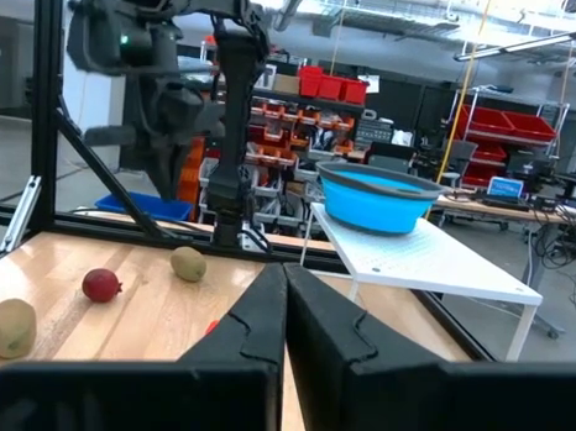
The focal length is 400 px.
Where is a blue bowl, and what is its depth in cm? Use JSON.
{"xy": [378, 198], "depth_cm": 54.9}
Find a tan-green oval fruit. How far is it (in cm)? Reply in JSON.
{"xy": [12, 315], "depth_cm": 42.6}
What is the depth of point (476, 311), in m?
2.699
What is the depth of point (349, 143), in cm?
236.4
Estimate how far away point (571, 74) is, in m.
4.622
